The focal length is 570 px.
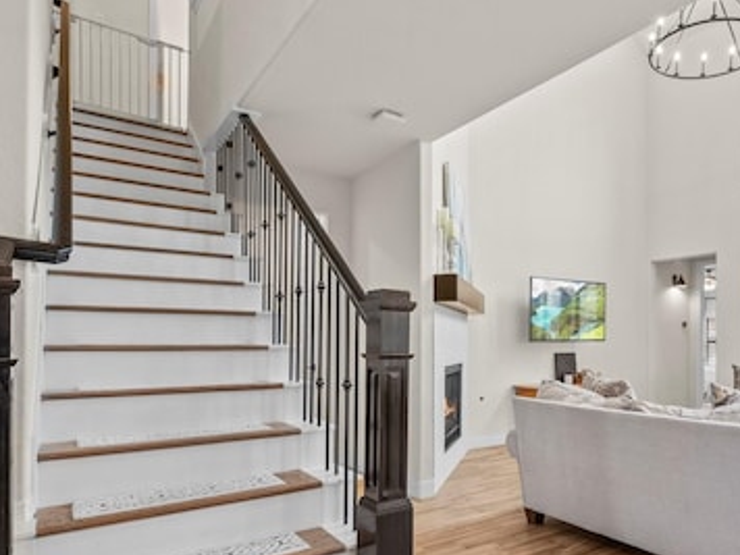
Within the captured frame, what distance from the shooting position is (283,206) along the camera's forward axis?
3.27 meters

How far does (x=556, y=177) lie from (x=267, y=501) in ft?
19.1

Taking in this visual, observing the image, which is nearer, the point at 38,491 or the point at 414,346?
the point at 38,491

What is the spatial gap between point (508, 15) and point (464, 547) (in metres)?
2.67

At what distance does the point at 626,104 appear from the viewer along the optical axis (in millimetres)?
7827

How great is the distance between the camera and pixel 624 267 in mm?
7485

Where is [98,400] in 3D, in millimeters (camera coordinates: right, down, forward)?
(-1108, 537, 2643)

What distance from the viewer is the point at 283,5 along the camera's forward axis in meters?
3.11

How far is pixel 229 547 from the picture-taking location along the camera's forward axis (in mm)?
2215

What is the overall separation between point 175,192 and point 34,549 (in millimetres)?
3030

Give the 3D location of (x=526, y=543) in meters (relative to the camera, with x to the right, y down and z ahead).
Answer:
(0.90, 1.53, 3.03)

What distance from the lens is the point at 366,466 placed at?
6.96 feet

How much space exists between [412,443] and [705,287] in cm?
570

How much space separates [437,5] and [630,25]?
2.76 ft

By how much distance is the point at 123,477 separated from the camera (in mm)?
2384

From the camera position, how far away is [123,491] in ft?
7.79

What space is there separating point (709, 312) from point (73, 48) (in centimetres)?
822

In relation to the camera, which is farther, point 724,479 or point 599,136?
point 599,136

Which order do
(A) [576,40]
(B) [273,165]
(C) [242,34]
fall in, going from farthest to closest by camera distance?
(C) [242,34] > (B) [273,165] > (A) [576,40]

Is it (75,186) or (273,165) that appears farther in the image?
(75,186)

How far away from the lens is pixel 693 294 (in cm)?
756

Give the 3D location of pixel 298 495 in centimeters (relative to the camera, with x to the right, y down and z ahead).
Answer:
(-28, 90, 235)

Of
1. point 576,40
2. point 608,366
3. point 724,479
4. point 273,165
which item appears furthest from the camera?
point 608,366
